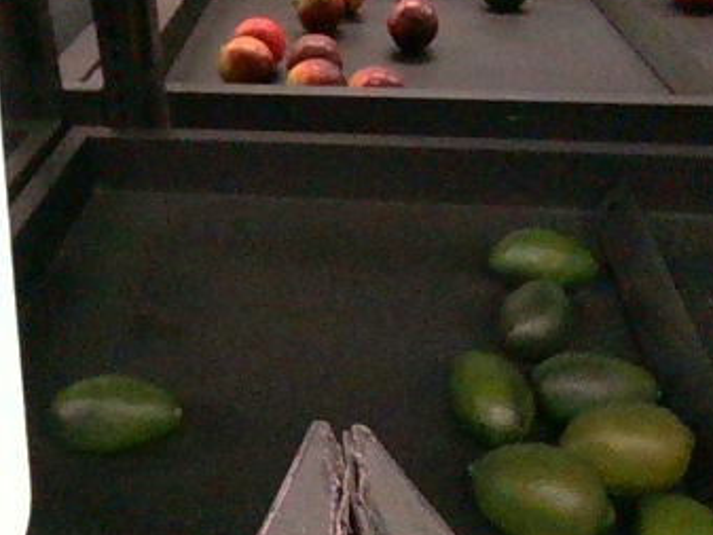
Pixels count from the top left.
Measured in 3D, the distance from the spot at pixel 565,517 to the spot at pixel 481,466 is 6.3 centimeters.
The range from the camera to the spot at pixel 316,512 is 8.1 centimeters.
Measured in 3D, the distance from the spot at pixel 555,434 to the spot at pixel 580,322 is 14.9 centimeters.
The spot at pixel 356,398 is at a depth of 67.6 centimeters.
